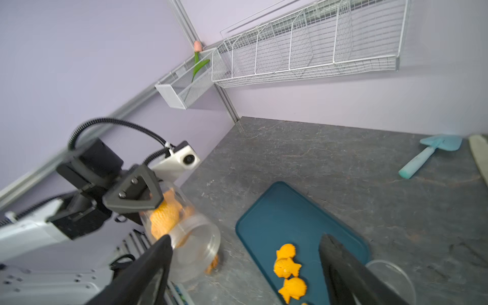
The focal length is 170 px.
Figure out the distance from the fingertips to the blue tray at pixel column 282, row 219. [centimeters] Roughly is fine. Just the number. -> 45
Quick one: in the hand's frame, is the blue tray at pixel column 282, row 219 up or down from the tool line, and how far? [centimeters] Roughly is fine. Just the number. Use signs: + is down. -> 31
